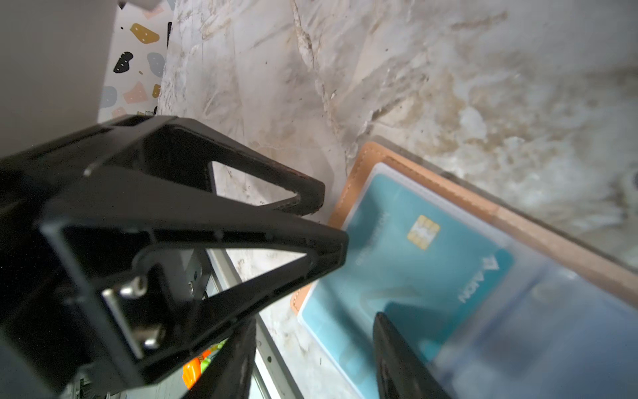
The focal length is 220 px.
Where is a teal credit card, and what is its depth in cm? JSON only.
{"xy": [428, 261], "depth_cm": 8.5}
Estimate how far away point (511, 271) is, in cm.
7.2
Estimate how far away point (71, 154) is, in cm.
6.4
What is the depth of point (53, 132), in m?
0.070
